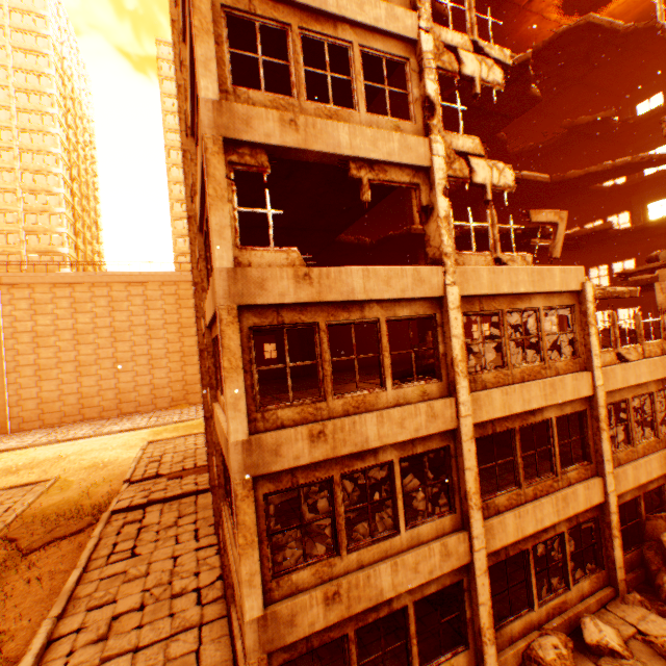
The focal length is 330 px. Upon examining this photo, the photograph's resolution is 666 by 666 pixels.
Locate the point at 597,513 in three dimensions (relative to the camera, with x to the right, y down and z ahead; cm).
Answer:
(754, 514, 948)

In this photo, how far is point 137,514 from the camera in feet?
55.9

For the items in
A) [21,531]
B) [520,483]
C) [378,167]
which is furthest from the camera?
[21,531]

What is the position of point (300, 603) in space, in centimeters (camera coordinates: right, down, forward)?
(-59, 485, 598)

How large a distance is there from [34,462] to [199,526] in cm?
2261

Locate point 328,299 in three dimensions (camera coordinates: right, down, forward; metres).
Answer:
(-0.09, -0.66, 6.53)

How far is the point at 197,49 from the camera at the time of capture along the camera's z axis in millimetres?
5848

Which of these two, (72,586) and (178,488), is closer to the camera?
(72,586)

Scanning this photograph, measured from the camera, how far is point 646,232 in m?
17.0

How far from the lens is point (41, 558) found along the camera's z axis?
14781 millimetres

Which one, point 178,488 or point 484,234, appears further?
point 178,488

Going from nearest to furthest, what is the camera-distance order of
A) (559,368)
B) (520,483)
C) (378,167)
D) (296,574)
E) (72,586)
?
(296,574), (378,167), (520,483), (559,368), (72,586)

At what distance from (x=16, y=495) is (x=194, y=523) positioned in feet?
54.1

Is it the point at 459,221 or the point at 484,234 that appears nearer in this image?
the point at 484,234

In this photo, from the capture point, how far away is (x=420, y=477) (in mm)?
10672

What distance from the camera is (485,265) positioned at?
838 centimetres

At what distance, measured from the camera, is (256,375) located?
6.11 metres

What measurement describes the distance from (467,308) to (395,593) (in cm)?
633

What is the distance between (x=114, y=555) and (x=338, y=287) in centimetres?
1539

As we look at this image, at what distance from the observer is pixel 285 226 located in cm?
1140

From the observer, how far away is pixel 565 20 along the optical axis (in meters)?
18.0

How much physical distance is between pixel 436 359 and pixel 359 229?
15819 mm

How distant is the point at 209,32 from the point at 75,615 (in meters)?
16.3
